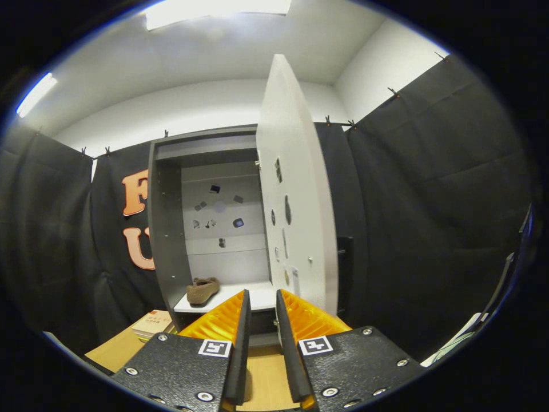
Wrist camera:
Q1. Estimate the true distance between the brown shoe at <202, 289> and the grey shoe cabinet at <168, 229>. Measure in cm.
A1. 26.2 cm

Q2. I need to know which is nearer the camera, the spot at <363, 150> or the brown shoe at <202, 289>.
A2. the brown shoe at <202, 289>

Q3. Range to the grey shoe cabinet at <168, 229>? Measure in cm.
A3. 56.3 cm

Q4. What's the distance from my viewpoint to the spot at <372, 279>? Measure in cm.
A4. 103.5 cm

